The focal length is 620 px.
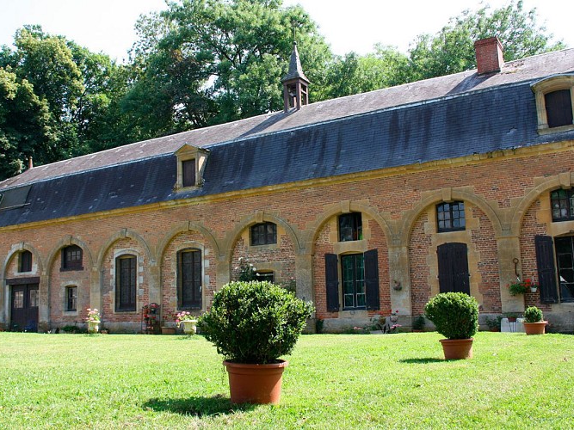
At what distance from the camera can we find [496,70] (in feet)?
66.2

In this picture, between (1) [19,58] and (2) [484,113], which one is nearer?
(2) [484,113]

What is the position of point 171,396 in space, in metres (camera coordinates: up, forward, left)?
(-2.11, 7.23, 1.35)

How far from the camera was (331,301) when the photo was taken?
19.1m

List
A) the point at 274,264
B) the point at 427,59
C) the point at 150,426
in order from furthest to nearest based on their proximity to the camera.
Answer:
the point at 427,59
the point at 274,264
the point at 150,426

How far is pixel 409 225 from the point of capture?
1797 centimetres

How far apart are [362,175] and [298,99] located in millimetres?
7763

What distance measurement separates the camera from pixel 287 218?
1993 cm

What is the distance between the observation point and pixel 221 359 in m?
10.7

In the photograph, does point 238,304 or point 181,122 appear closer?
point 238,304

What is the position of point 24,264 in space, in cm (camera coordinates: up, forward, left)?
(-214, 2661, 1133)

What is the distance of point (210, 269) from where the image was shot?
2150 centimetres

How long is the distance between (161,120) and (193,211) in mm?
17128

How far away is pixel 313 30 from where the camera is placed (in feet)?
127

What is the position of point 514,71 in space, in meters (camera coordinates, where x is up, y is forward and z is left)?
(4.44, 19.42, -7.04)

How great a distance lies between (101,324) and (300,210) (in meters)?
9.60

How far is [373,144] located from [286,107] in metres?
6.53

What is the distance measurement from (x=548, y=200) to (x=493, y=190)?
1398 mm

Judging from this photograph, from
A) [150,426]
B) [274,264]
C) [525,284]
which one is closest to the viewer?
[150,426]

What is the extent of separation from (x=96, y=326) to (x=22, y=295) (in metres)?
6.46

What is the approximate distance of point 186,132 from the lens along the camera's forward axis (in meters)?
27.3

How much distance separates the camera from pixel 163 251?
22.5m

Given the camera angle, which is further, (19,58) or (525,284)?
(19,58)
